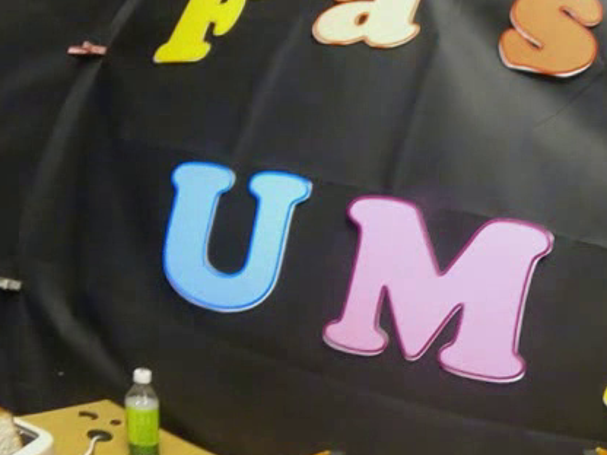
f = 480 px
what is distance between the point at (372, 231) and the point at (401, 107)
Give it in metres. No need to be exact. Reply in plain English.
The 3D distance between the point at (372, 231) and the point at (401, 107) comes to 0.28 m.
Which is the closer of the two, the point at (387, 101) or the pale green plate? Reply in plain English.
I can't spot any pale green plate.
